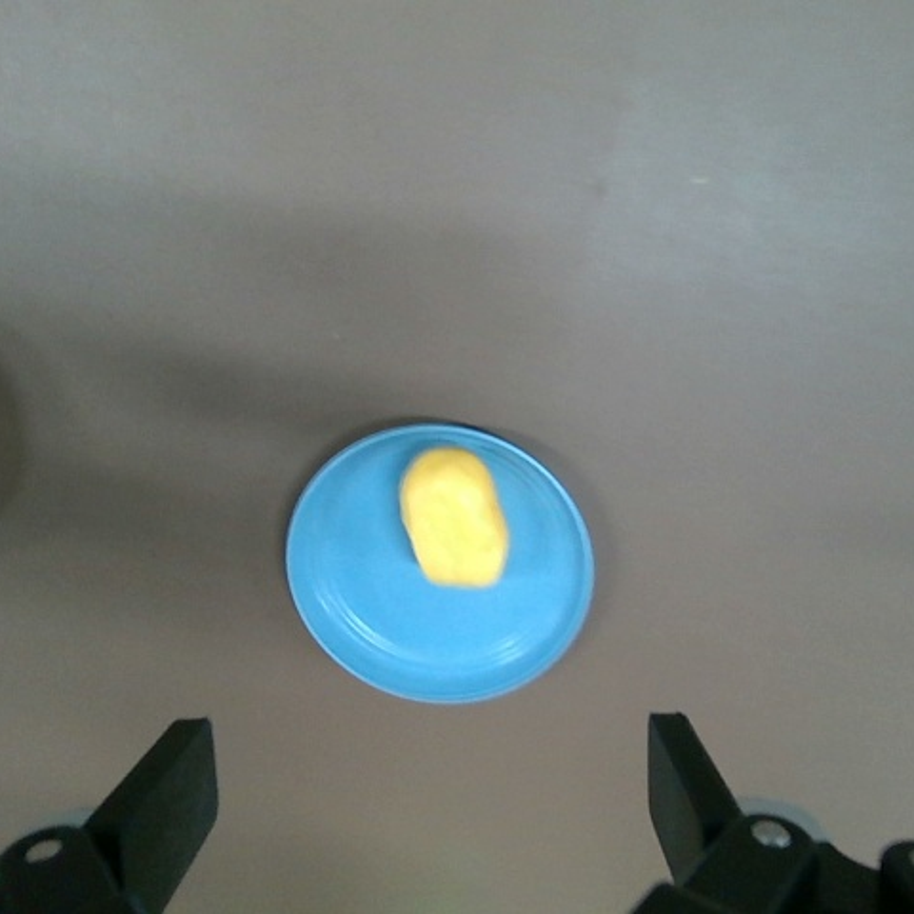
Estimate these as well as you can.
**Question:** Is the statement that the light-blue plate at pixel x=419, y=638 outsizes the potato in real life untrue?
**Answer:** no

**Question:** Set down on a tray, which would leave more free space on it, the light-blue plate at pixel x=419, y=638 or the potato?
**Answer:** the potato

